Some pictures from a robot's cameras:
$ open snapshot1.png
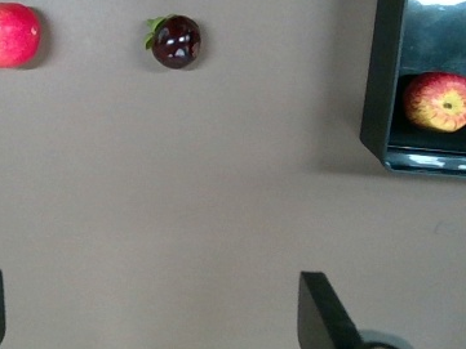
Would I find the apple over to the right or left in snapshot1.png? right
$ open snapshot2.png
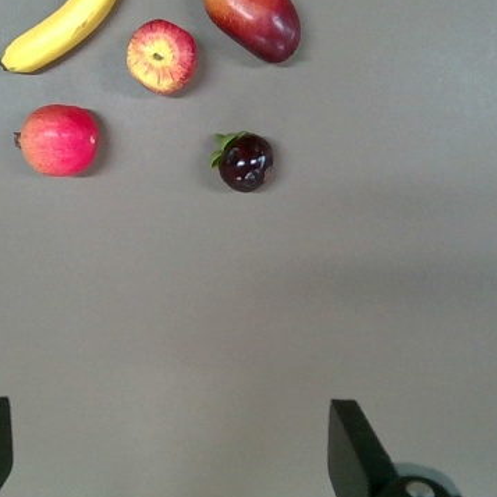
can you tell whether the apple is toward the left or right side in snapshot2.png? left
